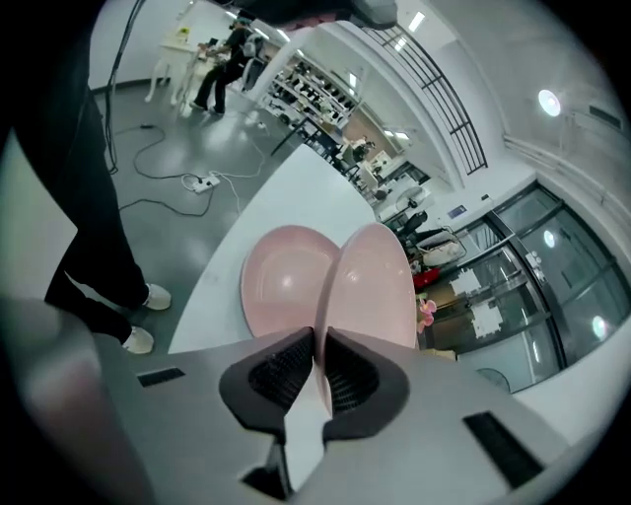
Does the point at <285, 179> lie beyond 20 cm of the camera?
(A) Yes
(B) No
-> A
